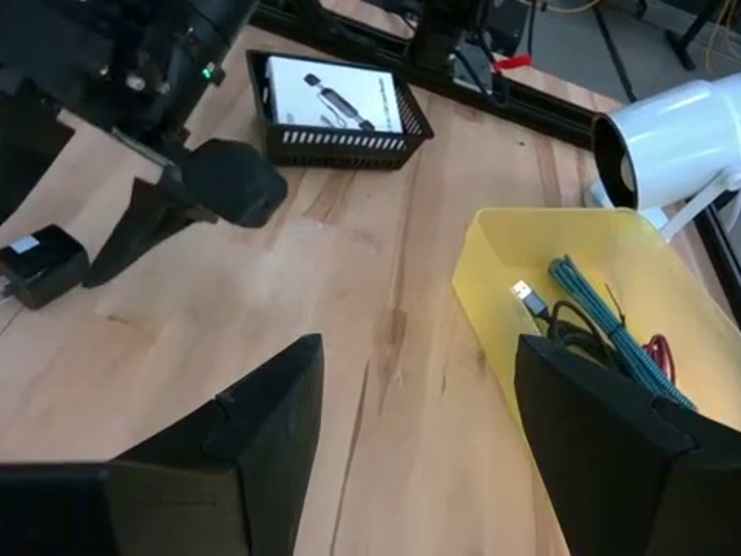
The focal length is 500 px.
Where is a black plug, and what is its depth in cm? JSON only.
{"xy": [42, 263], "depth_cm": 28.4}
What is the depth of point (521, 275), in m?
0.44
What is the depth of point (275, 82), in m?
0.42
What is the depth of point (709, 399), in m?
0.40
